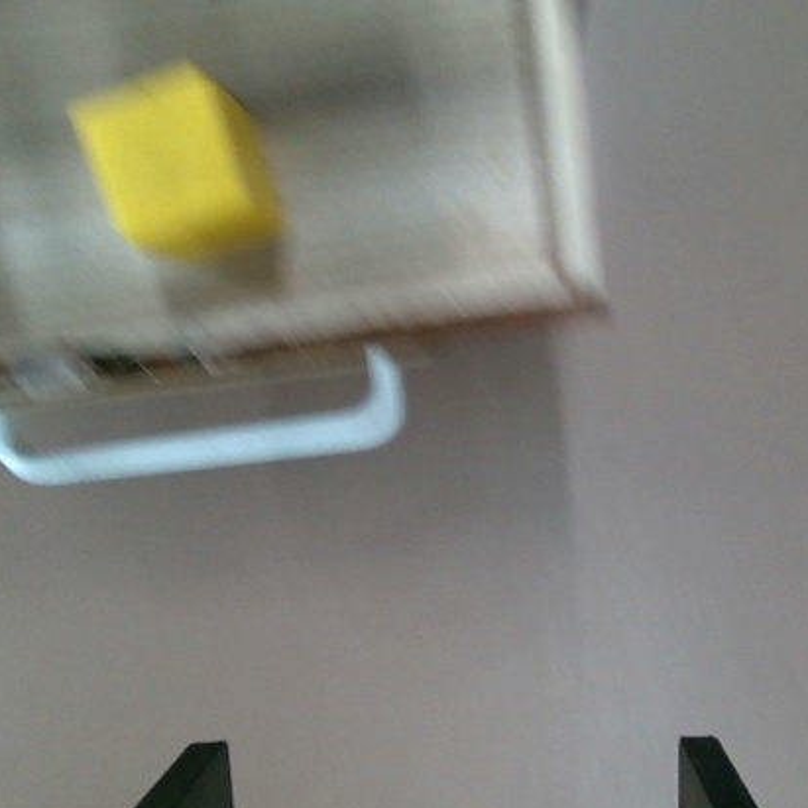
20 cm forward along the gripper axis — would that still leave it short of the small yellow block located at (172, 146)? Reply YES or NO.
NO
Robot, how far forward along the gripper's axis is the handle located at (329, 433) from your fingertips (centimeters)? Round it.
roughly 20 cm
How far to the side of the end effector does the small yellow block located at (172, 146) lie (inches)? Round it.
left by 4 in
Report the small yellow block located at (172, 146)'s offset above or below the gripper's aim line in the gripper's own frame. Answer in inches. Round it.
up by 6 in
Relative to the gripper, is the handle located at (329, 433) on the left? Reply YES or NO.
YES
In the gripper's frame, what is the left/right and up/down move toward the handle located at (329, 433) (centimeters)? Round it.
left by 7 cm, up by 6 cm
